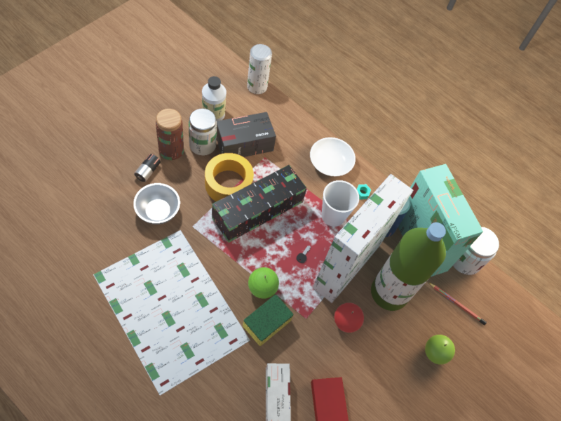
Q: the camera and the cup @ (339, 201) less than 60 cm apart? Return JSON.
A: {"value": false}
Q: Give me the range from the camera to the jar @ (478, 253). In cm, please. Return JSON.
A: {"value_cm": 129}
Q: Report the point-to-point distance between the cup @ (339, 201) and the sponge @ (268, 320). In cm, please. Return JSON.
A: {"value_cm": 34}
Q: For this image, determine the depth of the battery @ (147, 168). In cm, please. Return JSON.
A: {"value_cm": 139}
Q: Camera distance of the sponge @ (268, 320) (cm)? Return JSON.
A: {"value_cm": 124}
